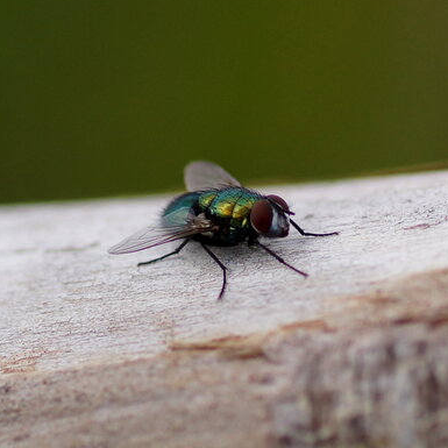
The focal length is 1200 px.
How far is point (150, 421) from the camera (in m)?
0.057
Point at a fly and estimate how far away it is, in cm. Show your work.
Pixel: (215, 218)
Edges: (108, 250), (336, 232)
Size in pixels = √((336 - 108)² + (250 - 232)²) = 229 px
Actual size ≈ 1.5 cm
Distance = focal length × actual size / size in pixels = 1200 × 1.5 / 229 = 7.9 cm
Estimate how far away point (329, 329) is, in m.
0.057
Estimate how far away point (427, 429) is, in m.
0.054
